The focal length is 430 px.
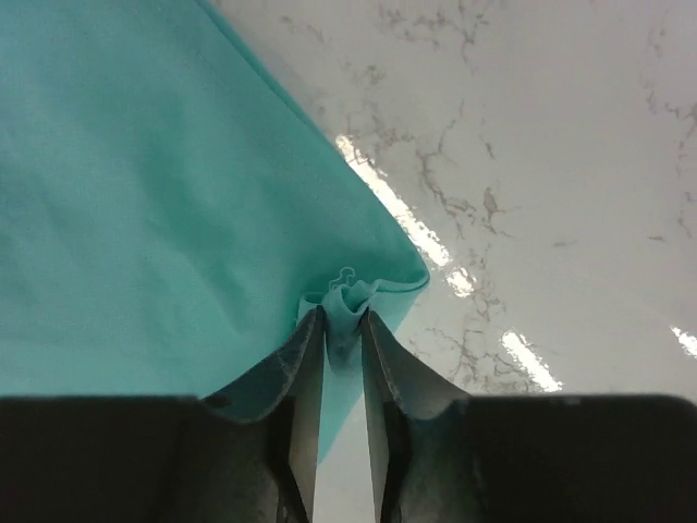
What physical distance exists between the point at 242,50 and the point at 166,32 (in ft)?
0.084

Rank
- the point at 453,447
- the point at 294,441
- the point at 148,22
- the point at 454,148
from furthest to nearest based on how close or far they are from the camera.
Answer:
the point at 454,148
the point at 148,22
the point at 294,441
the point at 453,447

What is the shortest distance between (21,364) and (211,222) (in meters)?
0.103

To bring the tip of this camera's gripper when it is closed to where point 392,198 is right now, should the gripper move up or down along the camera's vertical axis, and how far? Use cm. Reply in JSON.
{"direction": "up", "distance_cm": 4.6}

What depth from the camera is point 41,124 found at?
14.7 centimetres

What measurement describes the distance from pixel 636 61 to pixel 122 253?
214 mm

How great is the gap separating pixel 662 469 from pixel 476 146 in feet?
0.500

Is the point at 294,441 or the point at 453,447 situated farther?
the point at 294,441

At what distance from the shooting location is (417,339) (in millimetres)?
192

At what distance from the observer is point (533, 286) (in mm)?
190

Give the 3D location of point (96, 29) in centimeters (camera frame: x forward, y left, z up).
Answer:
(14.0, 8.3, 7.7)

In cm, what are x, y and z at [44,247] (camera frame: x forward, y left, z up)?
(16.0, 11.5, 0.6)

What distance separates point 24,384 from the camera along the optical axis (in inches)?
7.08

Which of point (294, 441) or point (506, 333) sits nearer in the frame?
point (294, 441)

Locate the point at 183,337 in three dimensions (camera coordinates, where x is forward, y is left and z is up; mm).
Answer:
(179, 69, -32)

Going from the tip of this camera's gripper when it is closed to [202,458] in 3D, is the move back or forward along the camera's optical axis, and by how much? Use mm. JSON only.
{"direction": "back", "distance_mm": 114}

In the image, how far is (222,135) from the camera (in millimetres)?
154

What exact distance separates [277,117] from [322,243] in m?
0.051

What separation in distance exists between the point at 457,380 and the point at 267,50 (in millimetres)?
163

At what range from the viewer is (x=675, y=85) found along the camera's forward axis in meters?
0.169

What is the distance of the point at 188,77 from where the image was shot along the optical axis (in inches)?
5.79

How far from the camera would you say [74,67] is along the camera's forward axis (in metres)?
0.143

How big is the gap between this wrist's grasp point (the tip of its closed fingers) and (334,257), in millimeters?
34

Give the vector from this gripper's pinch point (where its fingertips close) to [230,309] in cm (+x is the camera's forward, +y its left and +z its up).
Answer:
(2.8, 4.6, 0.1)

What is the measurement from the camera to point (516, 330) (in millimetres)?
197

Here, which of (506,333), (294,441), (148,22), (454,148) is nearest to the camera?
(294,441)

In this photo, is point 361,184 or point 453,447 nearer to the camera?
point 453,447
